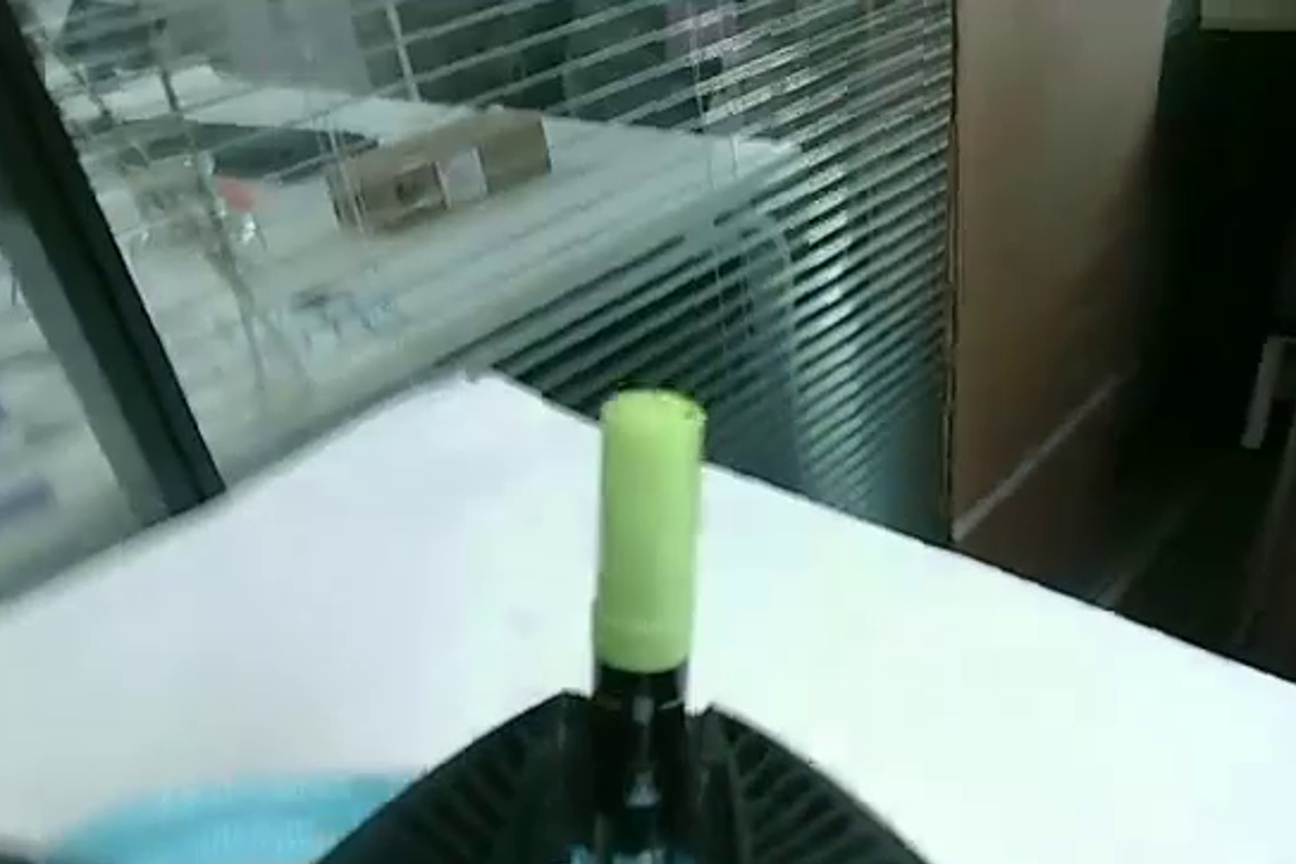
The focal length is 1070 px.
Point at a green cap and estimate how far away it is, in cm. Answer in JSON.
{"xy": [652, 428], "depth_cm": 12.2}
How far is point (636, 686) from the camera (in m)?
0.130
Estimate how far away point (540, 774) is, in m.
0.119
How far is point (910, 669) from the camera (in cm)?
41.0
